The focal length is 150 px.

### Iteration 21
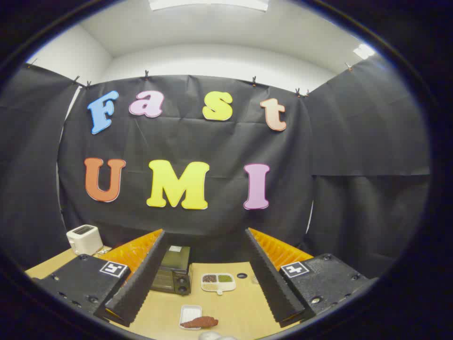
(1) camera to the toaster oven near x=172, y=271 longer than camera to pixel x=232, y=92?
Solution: no
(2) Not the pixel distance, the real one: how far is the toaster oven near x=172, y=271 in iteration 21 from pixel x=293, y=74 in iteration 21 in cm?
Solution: My estimate is 181.0 centimeters.

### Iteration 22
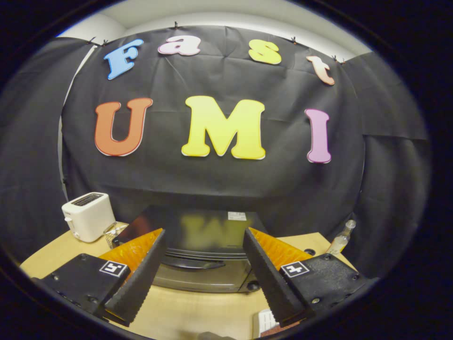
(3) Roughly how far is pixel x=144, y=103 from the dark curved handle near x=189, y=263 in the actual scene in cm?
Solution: It comes to 71.1 centimeters.
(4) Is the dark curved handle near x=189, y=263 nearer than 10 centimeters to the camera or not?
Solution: no
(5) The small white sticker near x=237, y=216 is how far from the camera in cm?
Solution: It's 40.3 centimeters away.
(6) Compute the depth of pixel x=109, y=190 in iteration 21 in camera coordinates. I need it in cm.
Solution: Looks like 71.0 centimeters.
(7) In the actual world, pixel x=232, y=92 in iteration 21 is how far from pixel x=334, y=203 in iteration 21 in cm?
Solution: Around 106.2 centimeters.
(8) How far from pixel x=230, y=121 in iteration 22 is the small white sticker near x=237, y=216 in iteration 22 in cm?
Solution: Best guess: 44.5 centimeters.
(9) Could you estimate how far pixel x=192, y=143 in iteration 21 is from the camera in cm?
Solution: 86.7 centimeters or so.
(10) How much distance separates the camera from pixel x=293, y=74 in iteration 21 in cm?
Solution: It's 105.8 centimeters away.
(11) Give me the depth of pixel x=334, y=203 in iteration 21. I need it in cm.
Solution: 71.1 centimeters from the camera.
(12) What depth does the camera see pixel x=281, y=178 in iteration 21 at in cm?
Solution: Maybe 90.8 centimeters.
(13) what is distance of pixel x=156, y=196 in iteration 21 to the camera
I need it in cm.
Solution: Roughly 78.9 centimeters from the viewpoint.
